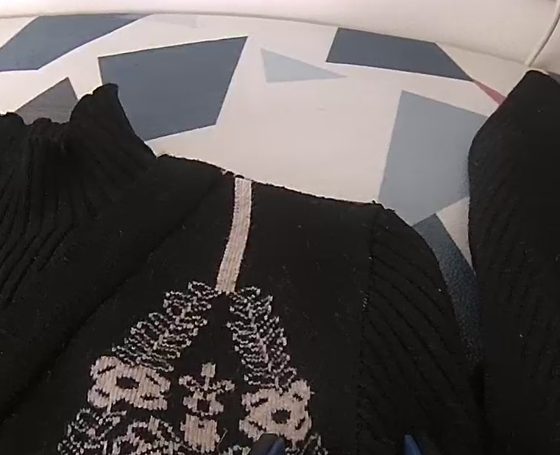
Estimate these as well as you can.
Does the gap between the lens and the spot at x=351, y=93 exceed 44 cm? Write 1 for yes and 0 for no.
0
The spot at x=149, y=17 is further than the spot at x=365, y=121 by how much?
about 9.9 cm
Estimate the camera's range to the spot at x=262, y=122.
about 29.5 cm
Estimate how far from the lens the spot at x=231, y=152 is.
about 27.4 cm
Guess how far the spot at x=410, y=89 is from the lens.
about 33.6 cm
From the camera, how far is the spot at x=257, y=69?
about 33.9 cm
